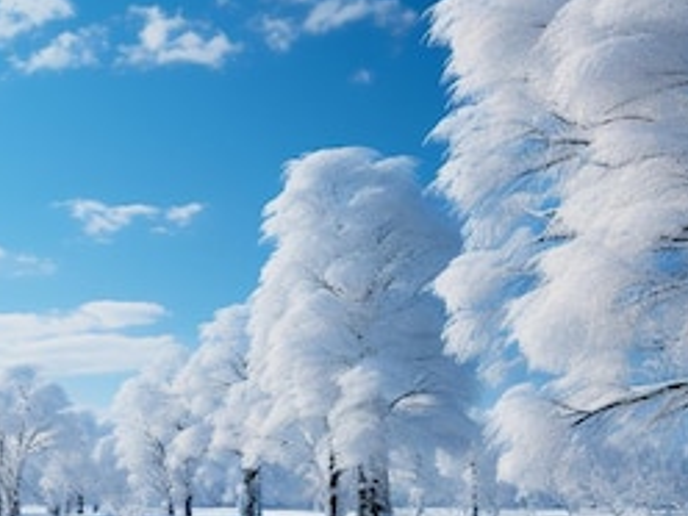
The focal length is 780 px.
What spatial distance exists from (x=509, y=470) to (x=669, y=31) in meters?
4.66

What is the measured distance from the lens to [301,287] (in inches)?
729

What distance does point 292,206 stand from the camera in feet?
62.3

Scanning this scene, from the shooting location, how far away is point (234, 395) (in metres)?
26.4

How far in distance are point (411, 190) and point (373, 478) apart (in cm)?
678

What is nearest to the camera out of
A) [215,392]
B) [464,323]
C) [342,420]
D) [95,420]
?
[464,323]

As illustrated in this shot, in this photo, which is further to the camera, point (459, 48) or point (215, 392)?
point (215, 392)

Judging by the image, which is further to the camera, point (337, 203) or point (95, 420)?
point (95, 420)

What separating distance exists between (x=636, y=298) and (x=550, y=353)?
3.15ft

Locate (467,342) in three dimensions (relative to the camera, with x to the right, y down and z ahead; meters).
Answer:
(1.44, 1.06, 9.63)

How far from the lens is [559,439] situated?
8.66 metres

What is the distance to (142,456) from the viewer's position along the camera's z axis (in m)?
43.4

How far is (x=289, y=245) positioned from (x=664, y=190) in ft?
38.2

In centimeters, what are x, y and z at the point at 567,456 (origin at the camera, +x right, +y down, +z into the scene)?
(238, 219, 863)

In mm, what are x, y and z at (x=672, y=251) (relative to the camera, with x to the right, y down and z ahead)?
(3196, -15, 8281)

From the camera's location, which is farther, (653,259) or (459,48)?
(459,48)

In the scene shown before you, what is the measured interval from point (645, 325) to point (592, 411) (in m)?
1.12

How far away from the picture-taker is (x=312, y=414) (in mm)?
17528

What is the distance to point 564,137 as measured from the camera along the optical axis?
9812 mm

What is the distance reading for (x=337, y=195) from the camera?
62.8 ft

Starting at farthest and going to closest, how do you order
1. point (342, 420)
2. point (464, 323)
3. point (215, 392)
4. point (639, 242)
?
point (215, 392) → point (342, 420) → point (464, 323) → point (639, 242)

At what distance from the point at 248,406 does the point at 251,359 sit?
176 inches

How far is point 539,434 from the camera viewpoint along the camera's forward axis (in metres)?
8.63
